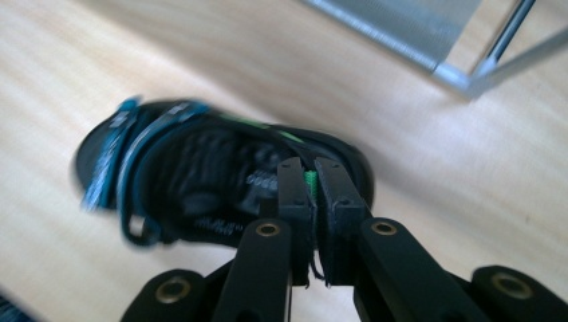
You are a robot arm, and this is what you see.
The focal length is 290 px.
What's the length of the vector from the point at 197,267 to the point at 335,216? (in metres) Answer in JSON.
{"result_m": 0.16}

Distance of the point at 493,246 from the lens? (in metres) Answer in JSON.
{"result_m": 0.20}

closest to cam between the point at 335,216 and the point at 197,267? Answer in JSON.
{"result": "point at 335,216"}

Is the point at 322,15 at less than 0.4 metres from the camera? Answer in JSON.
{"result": true}

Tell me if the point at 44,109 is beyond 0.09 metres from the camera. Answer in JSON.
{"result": true}

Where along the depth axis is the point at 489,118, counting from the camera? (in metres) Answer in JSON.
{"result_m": 0.20}

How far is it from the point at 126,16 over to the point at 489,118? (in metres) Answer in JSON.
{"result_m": 0.28}

